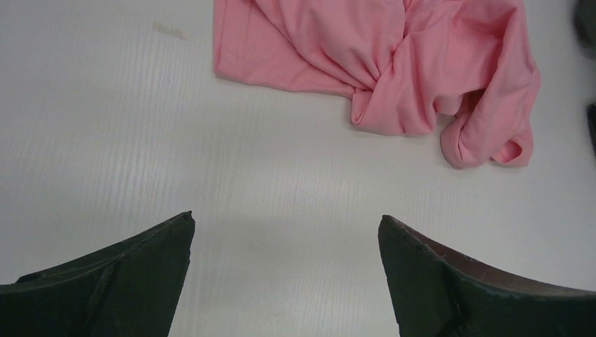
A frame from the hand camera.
What depth does the camera see the crumpled pink t-shirt located at 379,63 at (cm)?
=> 27.6 centimeters.
Would the surface at 154,62 be farther from the viewpoint than the surface at 386,202?
=> No.
Say the depth of the surface at 398,203. (Unit: cm)
=> 30.7 centimeters.
Now find how far the crumpled pink t-shirt located at 379,63 is from the surface at 386,202. (Unit: cm)
=> 13.4 centimeters.
Which would the camera see as farther away: the surface at 167,291 or the surface at 318,113?
=> The surface at 318,113.
Checking: how far is the surface at 239,22 from my camera right now (cm)?
=> 27.5 centimeters.
depth of the surface at 224,145
(Unit: cm)
=> 26.2 centimeters.
Quick check: how far is the surface at 224,145 from the surface at 154,62 (cm)?
=> 9.0 centimeters.
